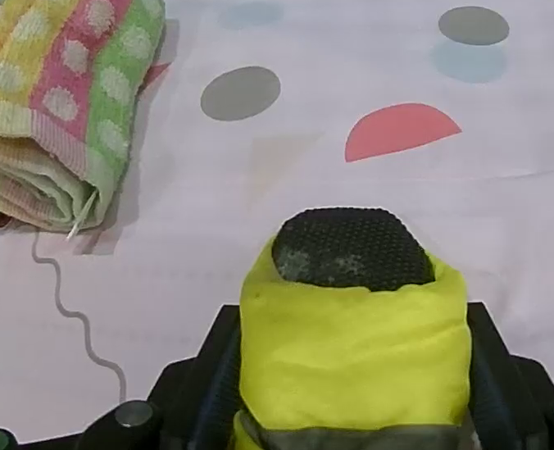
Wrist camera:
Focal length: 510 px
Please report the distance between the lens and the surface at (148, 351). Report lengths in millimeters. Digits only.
132
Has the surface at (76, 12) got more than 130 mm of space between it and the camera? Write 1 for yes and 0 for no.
1
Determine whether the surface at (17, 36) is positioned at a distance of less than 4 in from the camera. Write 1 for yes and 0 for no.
0
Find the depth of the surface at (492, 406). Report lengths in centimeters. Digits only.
8.0
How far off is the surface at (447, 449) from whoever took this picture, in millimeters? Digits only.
82
